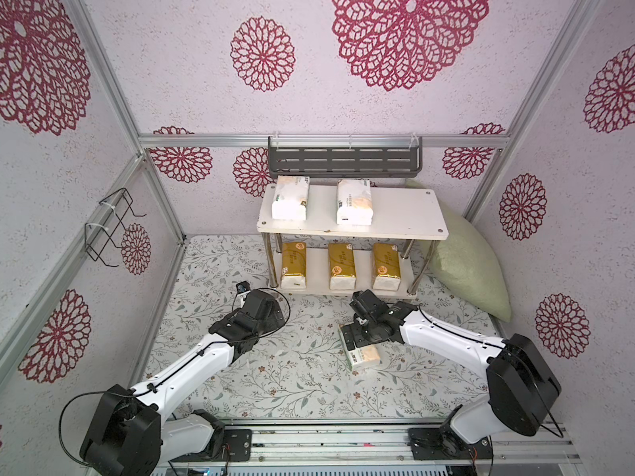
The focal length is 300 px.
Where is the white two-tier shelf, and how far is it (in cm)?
(389, 256), 98.6 cm
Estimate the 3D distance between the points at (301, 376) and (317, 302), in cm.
26.2
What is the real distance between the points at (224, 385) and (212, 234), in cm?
65.1
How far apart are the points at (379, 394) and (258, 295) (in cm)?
47.3
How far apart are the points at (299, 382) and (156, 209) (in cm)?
82.0
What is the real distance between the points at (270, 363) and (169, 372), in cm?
45.0
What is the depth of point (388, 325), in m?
0.625
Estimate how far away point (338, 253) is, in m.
1.002
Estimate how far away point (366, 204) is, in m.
0.746
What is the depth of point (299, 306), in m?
1.029
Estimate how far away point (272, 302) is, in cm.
68.2
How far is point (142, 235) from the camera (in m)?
1.014
